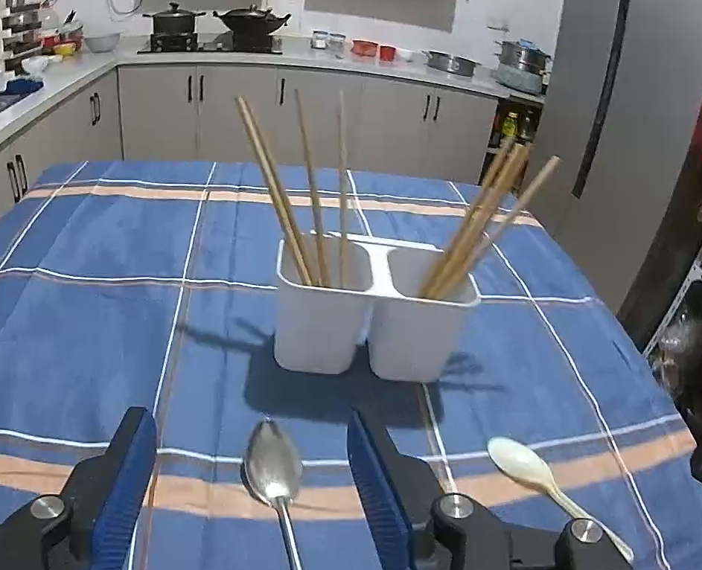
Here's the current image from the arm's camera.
Operator: What's the distance from my viewpoint to the metal spoon?
Robot: approximately 0.26 m
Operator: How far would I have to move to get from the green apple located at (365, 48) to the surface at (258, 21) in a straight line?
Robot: not in this picture
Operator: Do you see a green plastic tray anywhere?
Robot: no
Operator: Is a white two-compartment holder in the frame?
Robot: yes
Operator: Depth reading at the blue plaid tablecloth located at (78, 325)?
Robot: approximately 0.35 m
